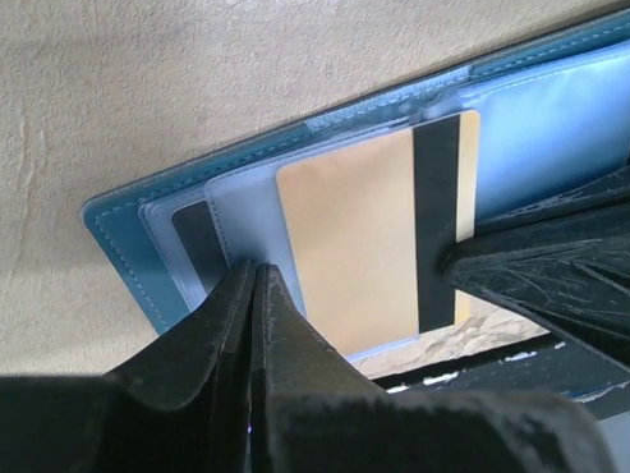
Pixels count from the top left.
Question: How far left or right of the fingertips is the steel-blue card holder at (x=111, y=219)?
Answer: That's 3 cm to the left.

